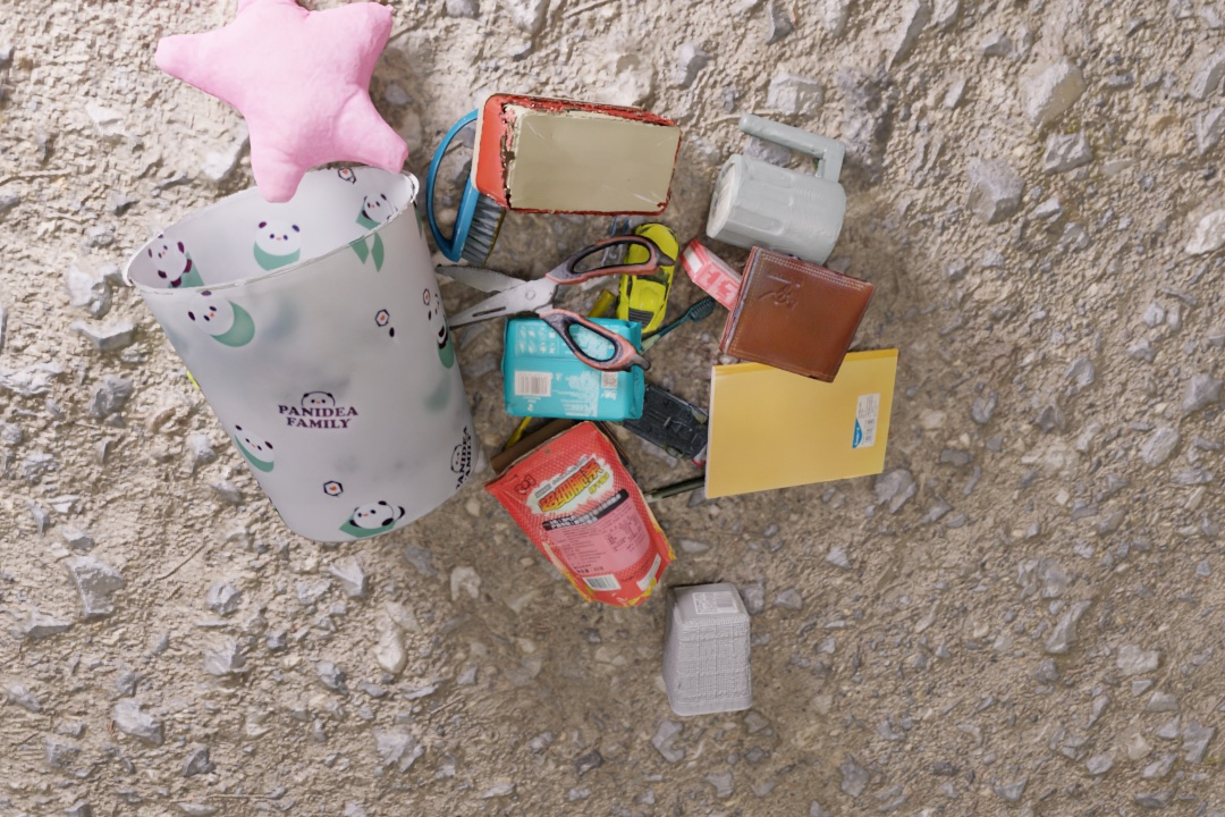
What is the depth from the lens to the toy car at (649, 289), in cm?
97.6
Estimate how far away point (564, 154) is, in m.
0.83
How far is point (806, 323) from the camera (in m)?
0.92
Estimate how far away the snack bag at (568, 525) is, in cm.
103.1
